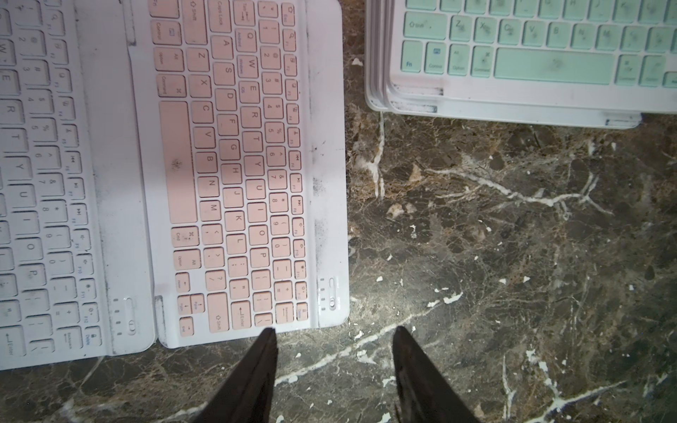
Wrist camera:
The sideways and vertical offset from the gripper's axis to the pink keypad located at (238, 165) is 75 mm left and 30 mm up.
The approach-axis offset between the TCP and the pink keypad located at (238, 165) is 119 mm.
